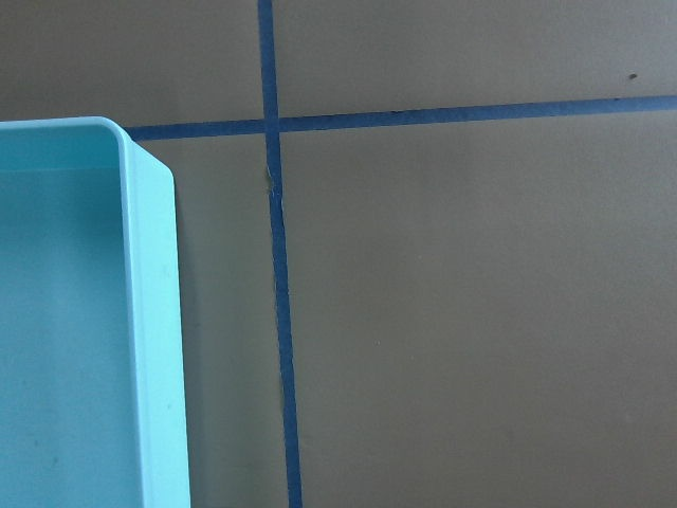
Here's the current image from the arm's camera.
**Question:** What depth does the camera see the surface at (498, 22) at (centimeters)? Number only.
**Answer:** 34.8

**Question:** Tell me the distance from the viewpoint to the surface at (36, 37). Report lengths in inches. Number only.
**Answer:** 13.6

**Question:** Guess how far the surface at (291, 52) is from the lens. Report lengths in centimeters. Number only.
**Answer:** 34.8

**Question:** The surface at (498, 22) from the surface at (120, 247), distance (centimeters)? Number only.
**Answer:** 31.2

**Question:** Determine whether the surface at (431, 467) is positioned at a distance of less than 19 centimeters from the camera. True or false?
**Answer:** false

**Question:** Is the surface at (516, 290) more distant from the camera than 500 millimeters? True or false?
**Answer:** false

